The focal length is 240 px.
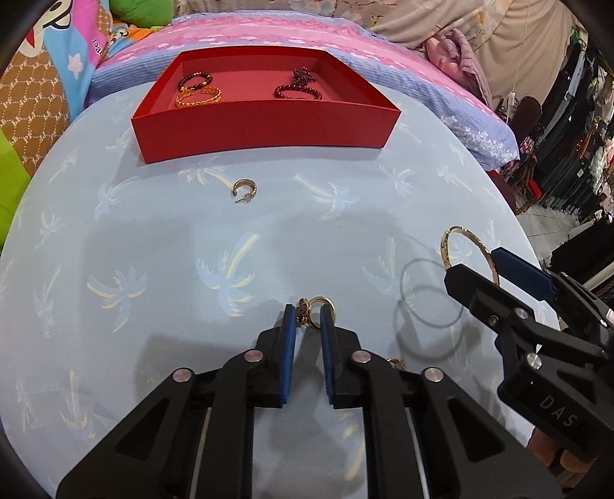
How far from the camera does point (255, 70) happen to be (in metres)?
0.300

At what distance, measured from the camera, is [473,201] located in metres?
0.228

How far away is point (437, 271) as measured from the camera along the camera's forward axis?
0.166 m

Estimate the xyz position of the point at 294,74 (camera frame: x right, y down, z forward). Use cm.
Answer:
(-2.0, -26.1, 28.2)

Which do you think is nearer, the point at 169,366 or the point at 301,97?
the point at 169,366

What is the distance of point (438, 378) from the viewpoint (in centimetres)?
6.1

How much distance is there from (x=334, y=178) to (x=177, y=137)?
0.449 ft

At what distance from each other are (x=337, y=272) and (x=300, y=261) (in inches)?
0.96

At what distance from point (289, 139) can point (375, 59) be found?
1.489 ft

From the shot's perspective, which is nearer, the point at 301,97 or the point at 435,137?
the point at 301,97

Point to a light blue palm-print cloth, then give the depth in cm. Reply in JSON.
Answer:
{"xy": [154, 269], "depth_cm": 12.6}

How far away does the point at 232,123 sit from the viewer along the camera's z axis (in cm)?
16.3

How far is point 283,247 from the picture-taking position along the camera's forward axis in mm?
151

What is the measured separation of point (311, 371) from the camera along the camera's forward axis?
0.117 metres

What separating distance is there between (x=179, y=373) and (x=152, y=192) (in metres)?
0.146

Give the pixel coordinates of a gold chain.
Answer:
(198,98)

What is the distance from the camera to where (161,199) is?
150mm

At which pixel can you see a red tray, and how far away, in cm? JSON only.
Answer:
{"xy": [265, 127], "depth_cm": 17.5}

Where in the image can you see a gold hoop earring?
(244, 189)

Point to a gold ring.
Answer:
(317, 313)

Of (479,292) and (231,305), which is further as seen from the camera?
(231,305)

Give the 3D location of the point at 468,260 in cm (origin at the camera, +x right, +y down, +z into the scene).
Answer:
(14.7, 1.1, 17.9)
